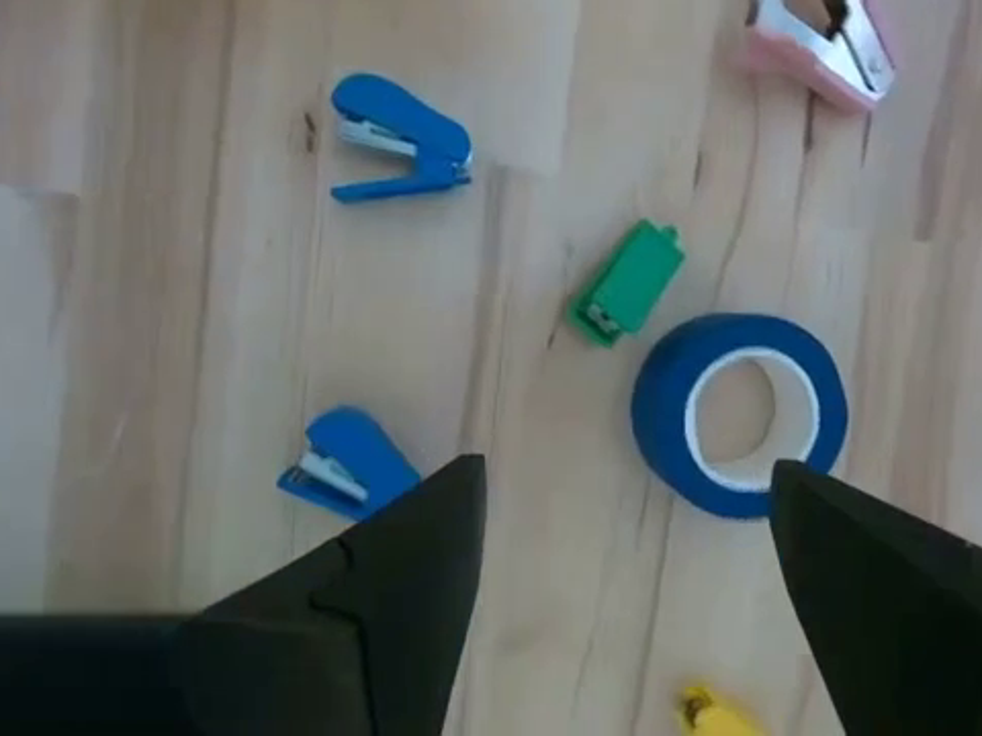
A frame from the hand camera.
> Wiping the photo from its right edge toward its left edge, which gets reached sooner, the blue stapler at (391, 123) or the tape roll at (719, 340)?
the tape roll
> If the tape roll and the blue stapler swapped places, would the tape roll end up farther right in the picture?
no
